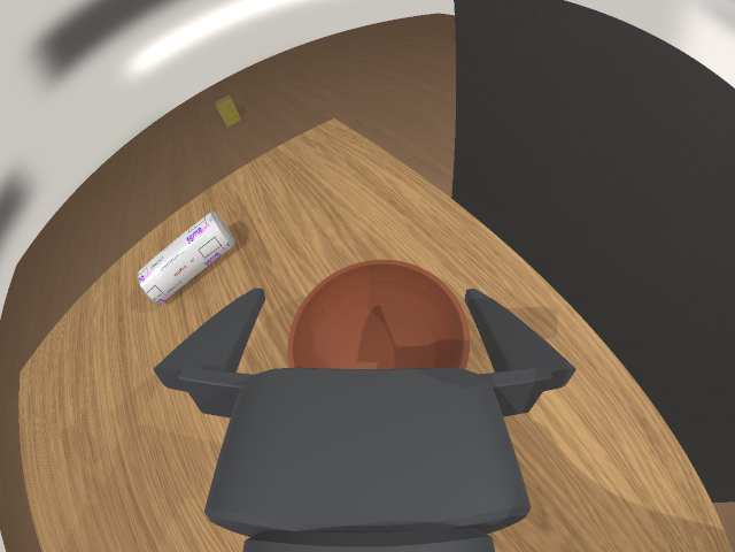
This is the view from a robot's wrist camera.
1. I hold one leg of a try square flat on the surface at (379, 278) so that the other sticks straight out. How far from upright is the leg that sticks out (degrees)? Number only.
69
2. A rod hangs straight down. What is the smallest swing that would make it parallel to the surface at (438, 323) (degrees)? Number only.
35
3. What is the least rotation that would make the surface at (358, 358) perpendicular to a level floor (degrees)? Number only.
90
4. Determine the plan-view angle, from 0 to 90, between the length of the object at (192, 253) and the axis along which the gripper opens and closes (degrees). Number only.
36
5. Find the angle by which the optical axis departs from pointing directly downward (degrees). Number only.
33
